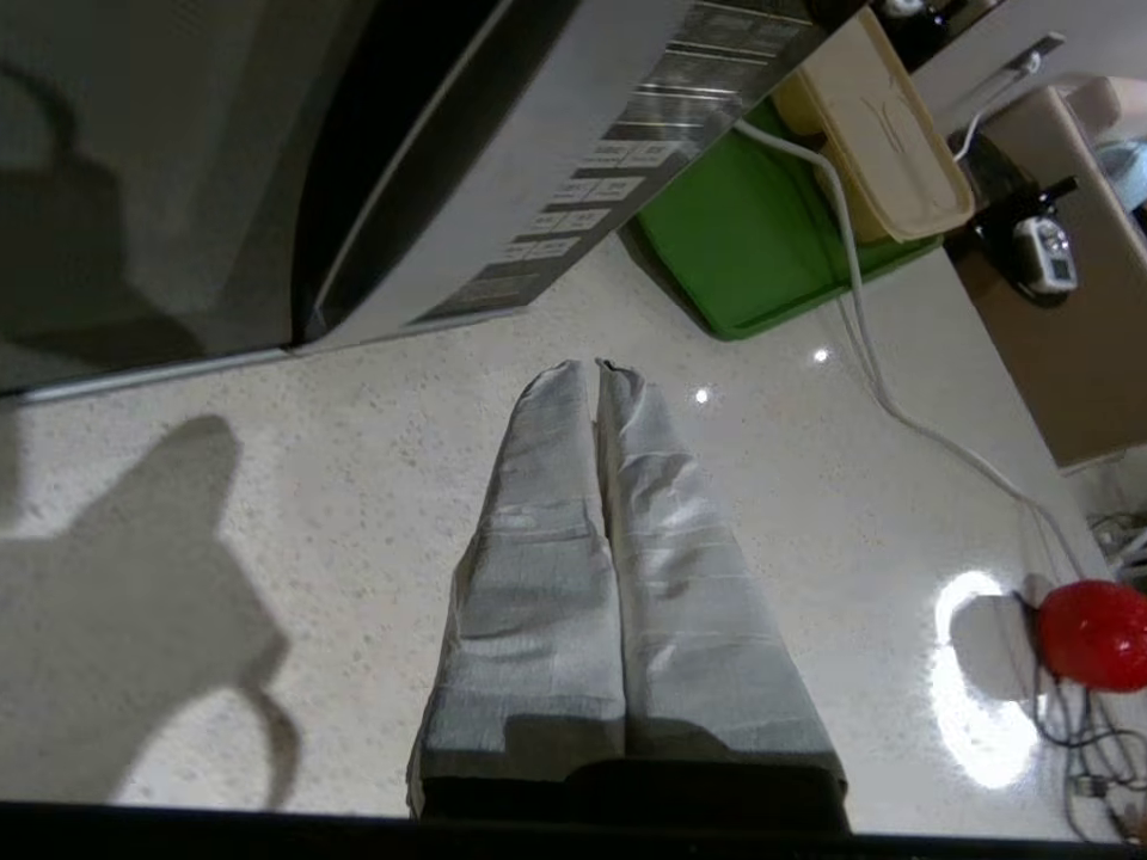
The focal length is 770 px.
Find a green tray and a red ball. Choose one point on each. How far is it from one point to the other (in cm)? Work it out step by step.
Green tray: pixel (737, 225), depth ~ 48.3 cm
Red ball: pixel (1104, 628), depth ~ 47.4 cm
Gap in the image plane ~ 34.0 cm
Depth gap = 48.3 - 47.4 = 0.9 cm
Distance = sqrt(gap in the image plane**2 + depth gap**2) = sqrt(34.0**2 + 0.9**2) = 34.0 cm
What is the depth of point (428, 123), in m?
0.168
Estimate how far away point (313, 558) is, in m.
0.295
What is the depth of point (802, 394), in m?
0.473
